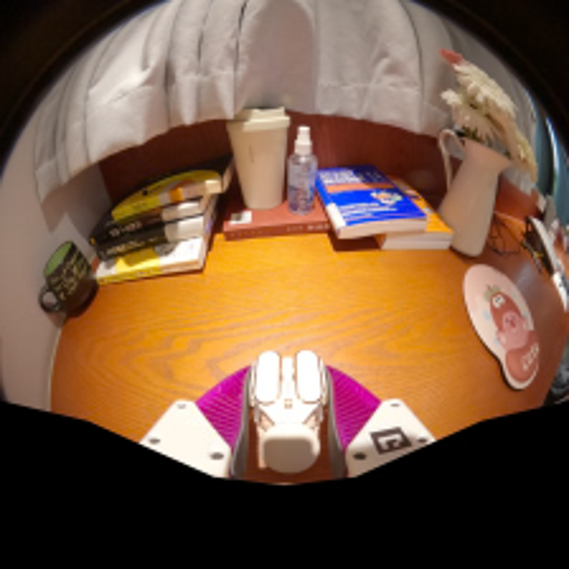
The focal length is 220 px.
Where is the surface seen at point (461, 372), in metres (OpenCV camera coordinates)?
(0.203, 0.102, 0.177)

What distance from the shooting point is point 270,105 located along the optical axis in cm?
24.9

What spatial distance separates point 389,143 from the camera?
14.34 inches

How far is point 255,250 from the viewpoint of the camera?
31.6 centimetres

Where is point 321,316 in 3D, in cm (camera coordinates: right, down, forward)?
(4.0, 3.6, 24.1)

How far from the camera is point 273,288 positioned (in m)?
0.269

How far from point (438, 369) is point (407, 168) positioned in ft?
1.443

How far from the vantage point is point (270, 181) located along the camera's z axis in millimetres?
307

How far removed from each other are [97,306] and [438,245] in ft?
1.859

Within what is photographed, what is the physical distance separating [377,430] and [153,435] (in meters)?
0.095

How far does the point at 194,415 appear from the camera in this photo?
3.34 inches

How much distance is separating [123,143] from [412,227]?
378 millimetres

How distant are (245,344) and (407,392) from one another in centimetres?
17.4

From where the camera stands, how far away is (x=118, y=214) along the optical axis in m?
0.275

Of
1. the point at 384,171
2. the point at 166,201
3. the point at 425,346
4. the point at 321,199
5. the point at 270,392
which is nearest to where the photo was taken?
the point at 270,392

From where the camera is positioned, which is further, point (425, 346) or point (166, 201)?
point (166, 201)

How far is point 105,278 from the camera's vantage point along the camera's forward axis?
27.3cm

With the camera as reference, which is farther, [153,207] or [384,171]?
[384,171]

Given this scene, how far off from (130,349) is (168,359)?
6.1 cm

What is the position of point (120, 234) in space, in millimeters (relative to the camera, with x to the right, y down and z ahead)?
(-262, -78, 275)

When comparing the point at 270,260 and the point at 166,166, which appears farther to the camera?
the point at 166,166

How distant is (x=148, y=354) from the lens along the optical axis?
209mm

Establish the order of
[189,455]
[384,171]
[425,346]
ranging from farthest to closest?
[384,171]
[425,346]
[189,455]
